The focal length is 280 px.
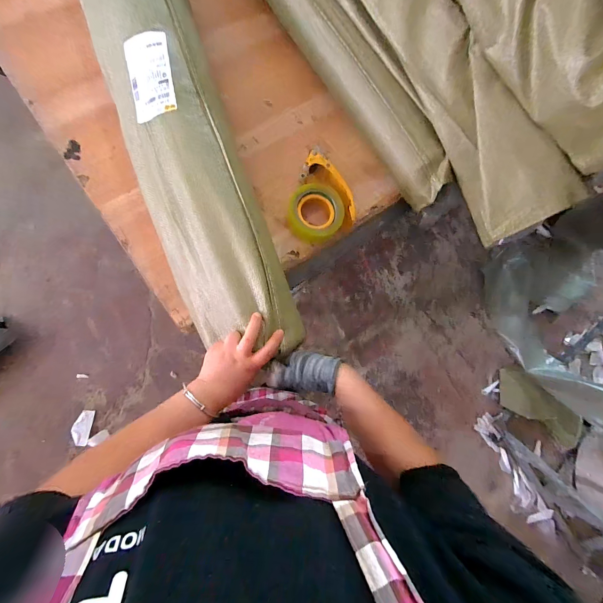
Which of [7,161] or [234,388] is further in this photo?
[7,161]

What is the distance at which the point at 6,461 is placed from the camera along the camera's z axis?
1135 mm

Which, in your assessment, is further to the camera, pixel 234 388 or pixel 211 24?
pixel 211 24

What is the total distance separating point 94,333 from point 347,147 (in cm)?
120.6

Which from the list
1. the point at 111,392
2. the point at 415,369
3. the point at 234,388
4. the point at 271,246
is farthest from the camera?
the point at 415,369

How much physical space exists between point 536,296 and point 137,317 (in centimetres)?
189.2

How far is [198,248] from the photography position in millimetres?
444

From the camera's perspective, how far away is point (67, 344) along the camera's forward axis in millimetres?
1169

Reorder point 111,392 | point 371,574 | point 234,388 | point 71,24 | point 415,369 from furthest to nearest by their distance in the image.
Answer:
point 415,369 → point 111,392 → point 71,24 → point 234,388 → point 371,574

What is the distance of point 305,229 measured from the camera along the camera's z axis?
53.1cm

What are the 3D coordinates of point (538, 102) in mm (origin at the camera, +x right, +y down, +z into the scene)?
(345, -291, 392)

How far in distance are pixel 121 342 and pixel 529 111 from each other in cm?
140.5

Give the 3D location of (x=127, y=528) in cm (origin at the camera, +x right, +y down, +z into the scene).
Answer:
(-11.6, 15.1, 19.4)

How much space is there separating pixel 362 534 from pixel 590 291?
1.90 meters

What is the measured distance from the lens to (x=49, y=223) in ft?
3.97

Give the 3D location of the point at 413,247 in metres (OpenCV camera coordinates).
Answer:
(0.550, -0.267, 1.350)

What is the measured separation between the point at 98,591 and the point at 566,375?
1816mm

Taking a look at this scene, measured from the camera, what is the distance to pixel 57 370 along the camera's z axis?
1.18 m

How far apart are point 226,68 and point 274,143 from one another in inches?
7.42

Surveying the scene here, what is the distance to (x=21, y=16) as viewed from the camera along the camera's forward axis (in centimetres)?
50.2

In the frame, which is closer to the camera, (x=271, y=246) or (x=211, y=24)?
(x=271, y=246)

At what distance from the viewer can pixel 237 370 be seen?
0.40 metres

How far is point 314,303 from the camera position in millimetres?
1307
